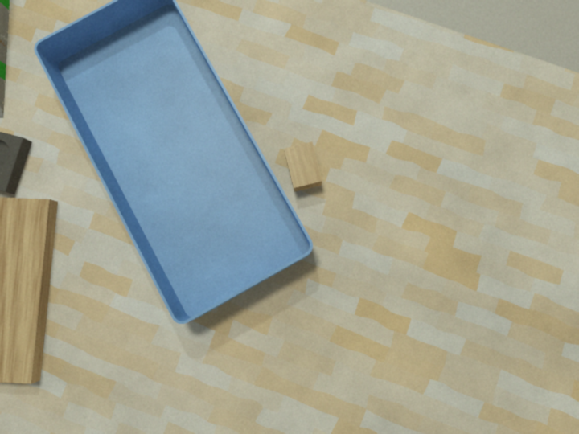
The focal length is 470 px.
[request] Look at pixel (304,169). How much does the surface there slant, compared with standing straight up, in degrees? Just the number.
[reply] 90
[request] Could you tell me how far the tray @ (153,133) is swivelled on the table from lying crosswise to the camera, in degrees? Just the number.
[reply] 61
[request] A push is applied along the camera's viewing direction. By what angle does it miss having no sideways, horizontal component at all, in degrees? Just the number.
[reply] 7
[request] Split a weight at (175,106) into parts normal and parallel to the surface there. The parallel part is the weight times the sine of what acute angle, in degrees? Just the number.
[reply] 0
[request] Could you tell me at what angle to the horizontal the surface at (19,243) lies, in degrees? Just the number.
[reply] 0
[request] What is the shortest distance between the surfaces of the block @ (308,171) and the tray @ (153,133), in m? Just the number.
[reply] 0.01
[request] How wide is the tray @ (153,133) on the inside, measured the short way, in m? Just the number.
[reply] 0.11
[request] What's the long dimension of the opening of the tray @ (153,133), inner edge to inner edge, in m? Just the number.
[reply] 0.25
